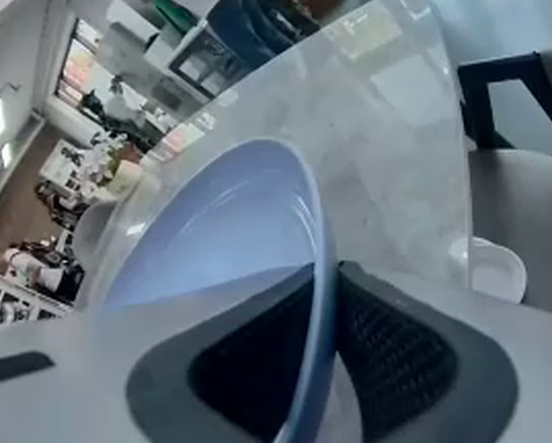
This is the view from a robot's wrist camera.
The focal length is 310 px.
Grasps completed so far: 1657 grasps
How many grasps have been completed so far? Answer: 1657 grasps have been completed so far.
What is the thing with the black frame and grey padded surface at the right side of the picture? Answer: A chair
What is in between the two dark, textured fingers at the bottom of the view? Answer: The rim of a blue plate
Which is further into the scene, pixel column 177, row 228 or pixel column 485, row 253? Answer: pixel column 485, row 253
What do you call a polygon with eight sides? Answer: An octagon
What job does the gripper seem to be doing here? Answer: It seems to be picking up or moving a blue plate at a table.
